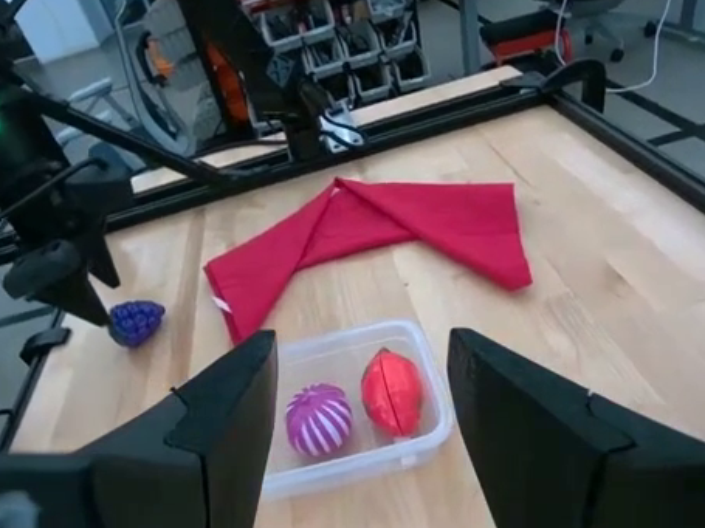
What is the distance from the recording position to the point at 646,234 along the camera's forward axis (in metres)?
0.51

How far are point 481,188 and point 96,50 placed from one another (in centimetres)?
529.2

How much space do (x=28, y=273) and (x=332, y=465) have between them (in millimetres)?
275

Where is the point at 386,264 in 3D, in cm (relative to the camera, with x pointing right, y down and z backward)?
(3.7, 0.0, -56.3)

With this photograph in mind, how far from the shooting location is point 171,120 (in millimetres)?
2724

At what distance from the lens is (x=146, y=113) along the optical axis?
2571 millimetres

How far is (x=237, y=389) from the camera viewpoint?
0.07 m

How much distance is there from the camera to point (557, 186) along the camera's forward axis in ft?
2.00

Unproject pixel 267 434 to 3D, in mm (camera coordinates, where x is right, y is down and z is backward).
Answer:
(-16, 31, -90)

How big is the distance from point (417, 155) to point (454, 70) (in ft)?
8.55

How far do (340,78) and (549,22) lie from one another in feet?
4.44

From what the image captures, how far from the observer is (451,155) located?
71.9 centimetres

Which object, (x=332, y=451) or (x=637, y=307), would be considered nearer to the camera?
(x=332, y=451)

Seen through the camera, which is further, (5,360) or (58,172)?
(5,360)

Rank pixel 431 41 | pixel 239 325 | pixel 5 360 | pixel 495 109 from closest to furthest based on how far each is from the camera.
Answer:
pixel 239 325
pixel 495 109
pixel 5 360
pixel 431 41

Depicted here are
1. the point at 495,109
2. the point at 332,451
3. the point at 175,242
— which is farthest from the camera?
the point at 495,109

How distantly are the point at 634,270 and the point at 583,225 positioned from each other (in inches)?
3.23

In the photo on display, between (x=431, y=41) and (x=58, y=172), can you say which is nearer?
(x=58, y=172)

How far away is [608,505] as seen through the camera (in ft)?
0.19

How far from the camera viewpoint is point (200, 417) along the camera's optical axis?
6.4cm

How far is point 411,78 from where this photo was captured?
2591 millimetres

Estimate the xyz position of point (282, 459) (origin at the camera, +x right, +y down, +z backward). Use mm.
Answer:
(-57, 157, -396)

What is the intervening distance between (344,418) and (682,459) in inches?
13.16
